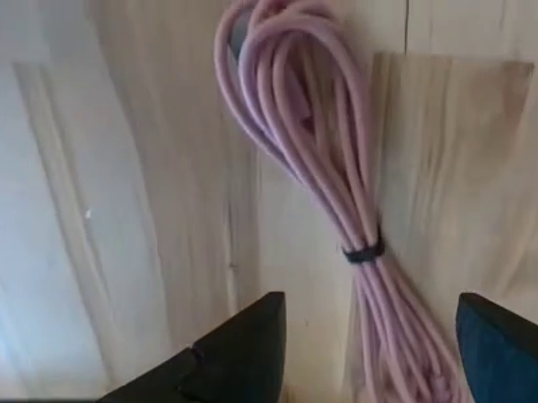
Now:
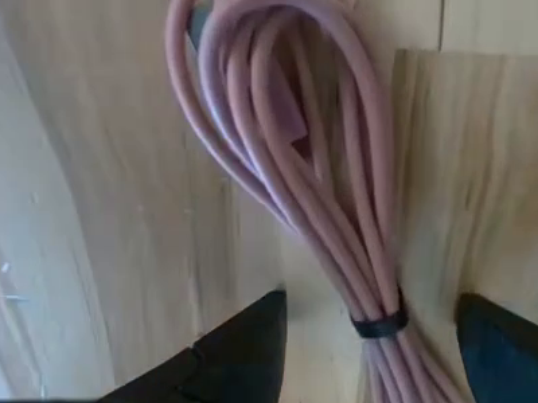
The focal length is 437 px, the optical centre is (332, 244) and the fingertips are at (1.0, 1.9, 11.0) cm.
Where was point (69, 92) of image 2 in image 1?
[141, 80]
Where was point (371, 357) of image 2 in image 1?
[358, 279]
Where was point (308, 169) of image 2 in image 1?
[312, 142]
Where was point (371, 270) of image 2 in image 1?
[357, 212]
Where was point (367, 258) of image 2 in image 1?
[354, 203]
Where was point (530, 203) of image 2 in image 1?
[475, 165]
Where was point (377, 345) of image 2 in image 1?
[361, 270]
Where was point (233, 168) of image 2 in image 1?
[261, 141]
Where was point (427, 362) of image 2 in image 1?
[401, 285]
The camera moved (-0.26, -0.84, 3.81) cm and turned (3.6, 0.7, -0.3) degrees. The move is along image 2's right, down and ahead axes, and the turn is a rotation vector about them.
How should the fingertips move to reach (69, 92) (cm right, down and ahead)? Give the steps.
In image 1: (141, 80)
Lens distortion: small
With the camera's turn undone = (141, 80) rotated by (-3.6, -0.7, 0.3) degrees = (140, 109)
Parallax in x = 140 - 69 = 71 px
Pixels from centre = 140 - 332 = -192 px
Depth = (focal length × move right - pixels from centre × move ahead) / parallax = (437 × (-0.26) - (-192) × 3.81) / 71 = (-113.62 - (-731.52)) / 71 = 617.9 / 71 = 8.7 cm
Right of the camera = (x - centre x) × depth / focal length = (69 - 332) × 8.7 / 437 = -5.2 cm
Down from the camera = (y - centre y) × depth / focal length = (92 - 244) × 8.7 / 437 = -3.0 cm
From the fingertips = (right, down, depth) - fingertips = (-5.2, -3.0, 8.7) - (1.0, 1.9, 11.0) = (-6.2, -4.9, -2.3) cm
Would the fingertips close on that exact spot? no
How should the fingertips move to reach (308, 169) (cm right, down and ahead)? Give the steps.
In image 1: (312, 142)
Lens distortion: small
With the camera's turn undone = (312, 142) rotated by (-3.6, -0.7, 0.3) degrees = (307, 170)
Parallax in x = 307 - 308 = -1 px, too small to triangulate
Depth by eye ≈ 9.0 cm
Right of the camera = (x - centre x) × depth / focal length = (308 - 332) × 9.0 / 437 = -0.5 cm
Down from the camera = (y - centre y) × depth / focal length = (169 - 244) × 9.0 / 437 = -1.5 cm
From the fingertips = (right, down, depth) - fingertips = (-0.5, -1.5, 9.0) - (1.0, 1.9, 11.0) = (-1.5, -3.4, -2.0) cm
Would the fingertips close on that exact spot? no
